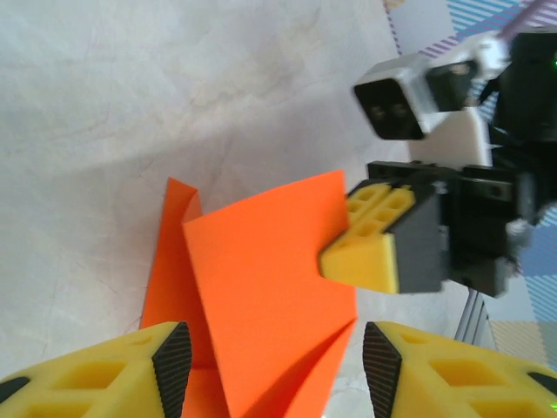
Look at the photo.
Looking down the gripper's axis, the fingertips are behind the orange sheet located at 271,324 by 0.052 m.
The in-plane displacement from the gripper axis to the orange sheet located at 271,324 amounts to 0.001 m left and 0.045 m down.
